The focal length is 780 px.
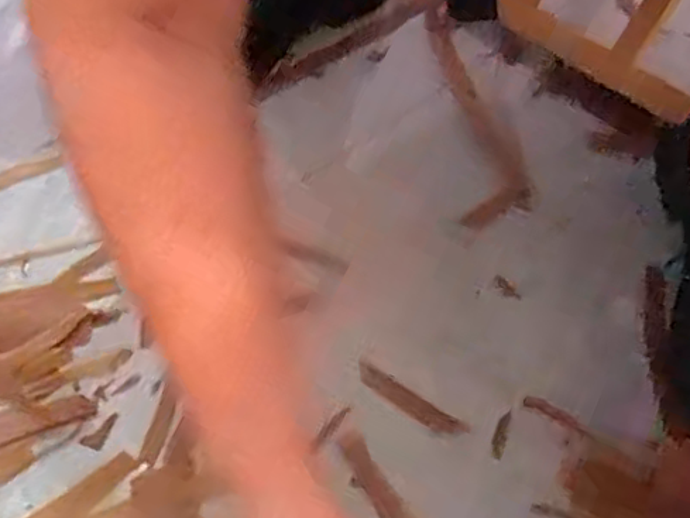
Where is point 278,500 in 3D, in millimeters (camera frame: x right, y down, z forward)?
(-44, 161, 531)

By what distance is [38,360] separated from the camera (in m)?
0.591

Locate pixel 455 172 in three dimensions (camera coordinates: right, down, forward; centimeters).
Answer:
(9.4, -7.4, 66.4)

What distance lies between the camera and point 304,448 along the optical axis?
54.6cm

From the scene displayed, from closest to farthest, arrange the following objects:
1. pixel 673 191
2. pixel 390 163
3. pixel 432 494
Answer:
pixel 432 494 → pixel 673 191 → pixel 390 163

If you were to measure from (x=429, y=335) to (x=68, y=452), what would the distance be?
269 millimetres

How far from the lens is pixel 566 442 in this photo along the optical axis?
52.1 cm

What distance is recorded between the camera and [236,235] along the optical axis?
13.20 inches

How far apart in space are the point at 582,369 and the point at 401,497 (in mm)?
154

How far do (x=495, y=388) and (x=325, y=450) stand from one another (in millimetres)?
128

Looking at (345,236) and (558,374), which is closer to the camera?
(558,374)

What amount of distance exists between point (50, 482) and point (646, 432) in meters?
0.400

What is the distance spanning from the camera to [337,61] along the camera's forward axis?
2.408 ft

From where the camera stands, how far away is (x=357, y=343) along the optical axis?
58.1cm

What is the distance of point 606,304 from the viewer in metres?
0.570

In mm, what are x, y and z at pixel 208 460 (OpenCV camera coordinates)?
(-93, 138, 542)

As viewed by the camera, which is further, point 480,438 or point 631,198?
point 631,198

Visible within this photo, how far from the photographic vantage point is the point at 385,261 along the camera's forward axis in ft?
2.025

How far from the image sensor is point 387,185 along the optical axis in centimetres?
66.2

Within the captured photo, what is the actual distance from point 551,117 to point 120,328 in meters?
0.394

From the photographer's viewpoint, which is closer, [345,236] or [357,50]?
[345,236]

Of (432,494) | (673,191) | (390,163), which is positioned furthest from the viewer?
(390,163)

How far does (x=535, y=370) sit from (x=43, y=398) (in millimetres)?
356
